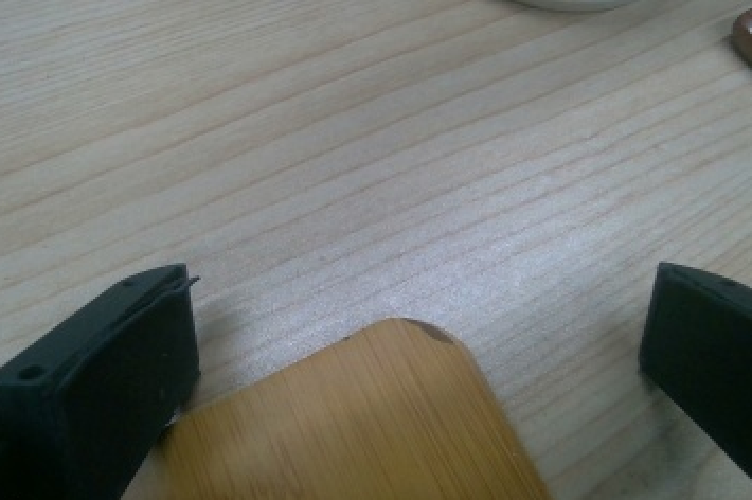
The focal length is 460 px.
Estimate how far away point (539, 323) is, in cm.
10.1
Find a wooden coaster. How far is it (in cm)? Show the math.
Location: (369, 429)
Edge pixels: (187, 415), (500, 412)
Size in pixels = sqrt((500 - 187)^2 + (415 - 412)^2) = 313 px
Physical size: about 5.8 cm
Distance from the camera = focal length * physical size / size in pixels = 460 * 5.8 / 313 = 8.5 cm
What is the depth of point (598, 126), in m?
0.120
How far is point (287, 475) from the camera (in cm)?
8.0
